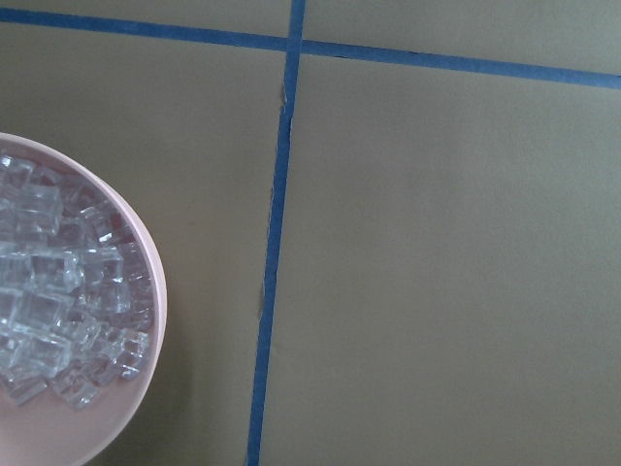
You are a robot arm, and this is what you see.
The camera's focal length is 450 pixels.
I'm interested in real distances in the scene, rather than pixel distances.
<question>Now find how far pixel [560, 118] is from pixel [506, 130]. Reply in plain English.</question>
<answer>Best guess: 4.2 cm.</answer>
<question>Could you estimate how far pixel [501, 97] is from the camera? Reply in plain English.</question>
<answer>It's 33.8 cm away.</answer>
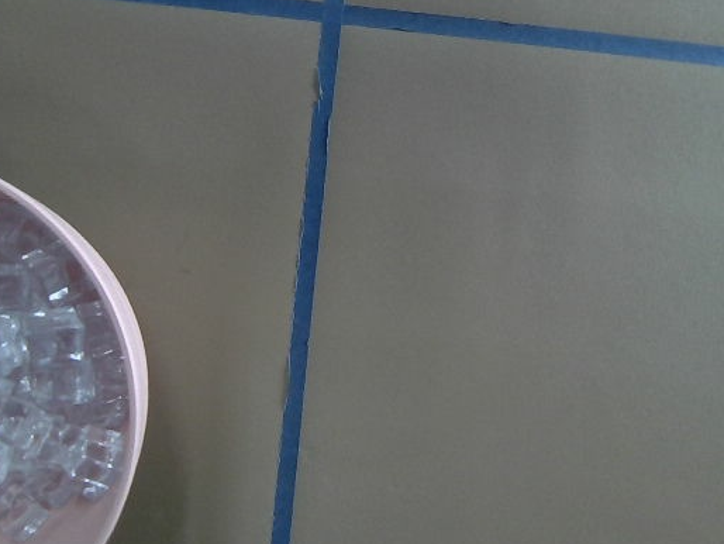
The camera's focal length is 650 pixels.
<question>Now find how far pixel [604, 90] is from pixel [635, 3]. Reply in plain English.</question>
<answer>Best guess: 4.7 cm.</answer>
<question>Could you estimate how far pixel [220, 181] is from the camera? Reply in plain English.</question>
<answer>It's 33.7 cm away.</answer>
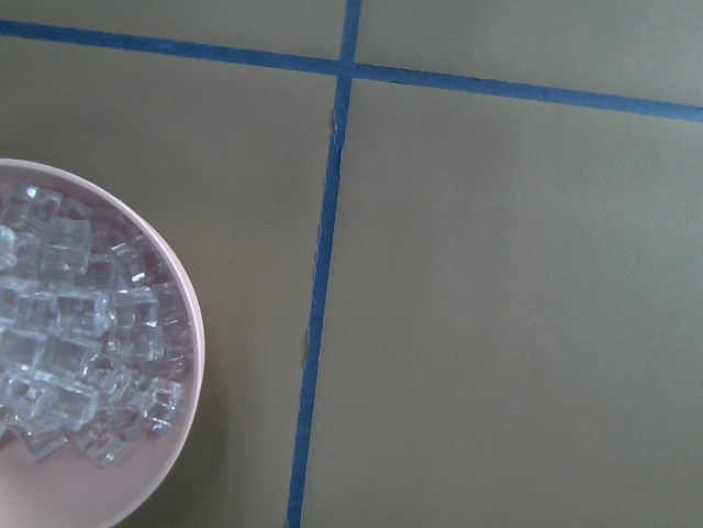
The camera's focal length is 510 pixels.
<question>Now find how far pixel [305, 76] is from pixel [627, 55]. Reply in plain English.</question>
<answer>Best guess: 22.2 cm.</answer>
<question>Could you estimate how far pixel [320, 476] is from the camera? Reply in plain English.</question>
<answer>It's 35.7 cm away.</answer>
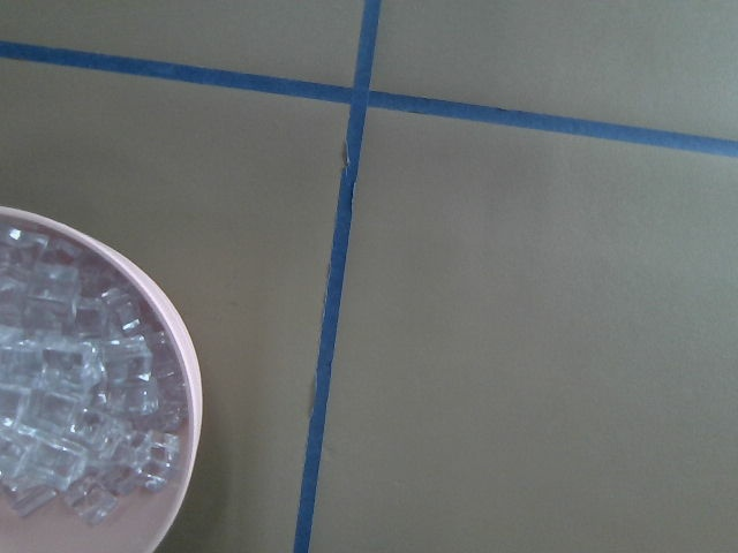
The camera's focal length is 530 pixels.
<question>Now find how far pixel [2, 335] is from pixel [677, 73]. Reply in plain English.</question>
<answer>Best guess: 42.0 cm.</answer>
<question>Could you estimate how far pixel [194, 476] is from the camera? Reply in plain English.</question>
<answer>It's 34.6 cm away.</answer>
